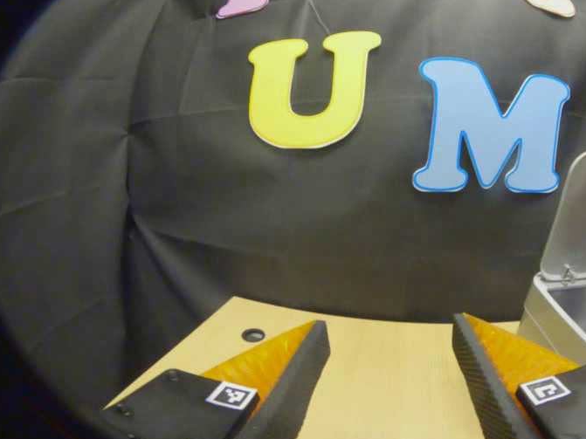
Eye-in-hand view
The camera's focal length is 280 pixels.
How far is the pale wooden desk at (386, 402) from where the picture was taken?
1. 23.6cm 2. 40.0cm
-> 2
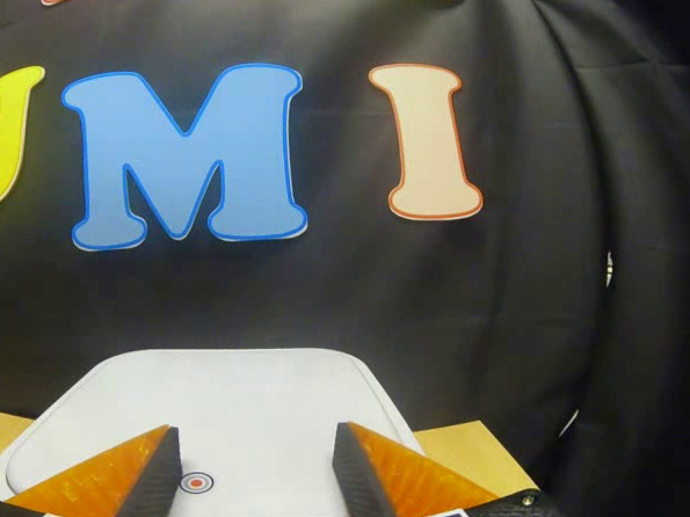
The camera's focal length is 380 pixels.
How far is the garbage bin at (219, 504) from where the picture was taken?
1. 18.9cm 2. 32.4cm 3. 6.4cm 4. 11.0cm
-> 4
